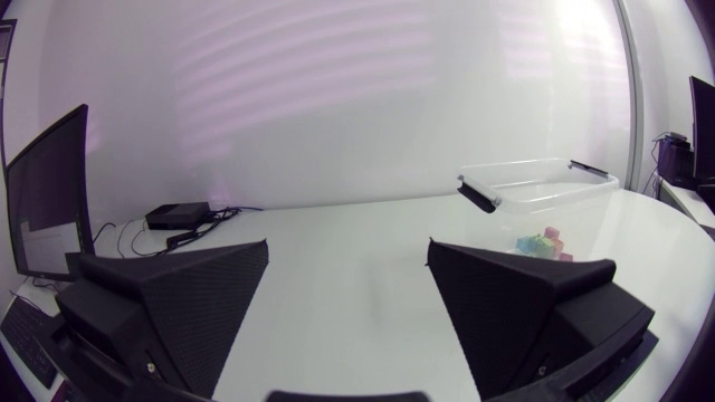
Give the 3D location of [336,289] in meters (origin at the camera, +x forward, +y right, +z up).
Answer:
(0.405, -0.017, -0.184)

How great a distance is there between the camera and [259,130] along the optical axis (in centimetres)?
76.2

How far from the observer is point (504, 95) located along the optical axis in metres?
0.697

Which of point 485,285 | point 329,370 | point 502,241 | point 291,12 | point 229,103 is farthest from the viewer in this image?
point 229,103

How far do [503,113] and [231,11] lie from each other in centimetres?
98.3

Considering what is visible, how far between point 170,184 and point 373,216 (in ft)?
2.586

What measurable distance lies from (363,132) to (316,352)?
614 mm

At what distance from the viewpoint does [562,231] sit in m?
0.268

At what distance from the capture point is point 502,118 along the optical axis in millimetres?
720

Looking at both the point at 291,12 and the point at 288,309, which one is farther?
the point at 291,12

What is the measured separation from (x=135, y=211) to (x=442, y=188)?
130.7 centimetres

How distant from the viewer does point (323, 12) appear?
2.158ft

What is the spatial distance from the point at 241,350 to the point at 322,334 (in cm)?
11.9

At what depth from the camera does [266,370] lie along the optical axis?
0.244 metres

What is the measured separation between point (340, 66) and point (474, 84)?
43.0cm

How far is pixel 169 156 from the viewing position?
2.612 feet

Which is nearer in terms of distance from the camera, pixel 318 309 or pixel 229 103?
pixel 318 309

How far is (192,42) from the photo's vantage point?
26.85 inches

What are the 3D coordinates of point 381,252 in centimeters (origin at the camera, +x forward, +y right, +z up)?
(50.6, 7.1, -14.7)

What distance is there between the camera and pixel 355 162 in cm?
78.0

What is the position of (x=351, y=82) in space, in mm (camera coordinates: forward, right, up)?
(715, 13, 299)

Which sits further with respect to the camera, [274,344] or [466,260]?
[274,344]

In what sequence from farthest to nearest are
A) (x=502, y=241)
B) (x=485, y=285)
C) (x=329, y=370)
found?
1. (x=502, y=241)
2. (x=329, y=370)
3. (x=485, y=285)
